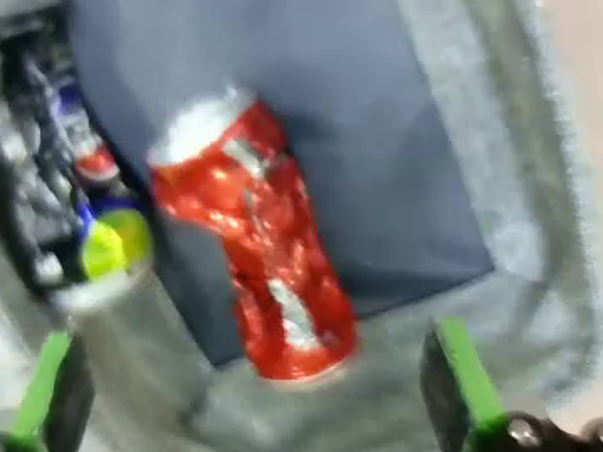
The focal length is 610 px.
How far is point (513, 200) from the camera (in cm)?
26.3
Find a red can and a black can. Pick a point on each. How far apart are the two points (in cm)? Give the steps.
Red can: at (254, 239), depth ≈ 24.2 cm
Black can: at (61, 189), depth ≈ 23.8 cm
Gap in the image plane ≈ 8.0 cm
Depth gap = 24.2 - 23.8 = 0.4 cm
Distance = √(gap in the image plane² + depth gap²) = √(8.0² + 0.4²) = 8.0 cm
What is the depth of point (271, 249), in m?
0.241
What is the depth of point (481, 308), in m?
0.276
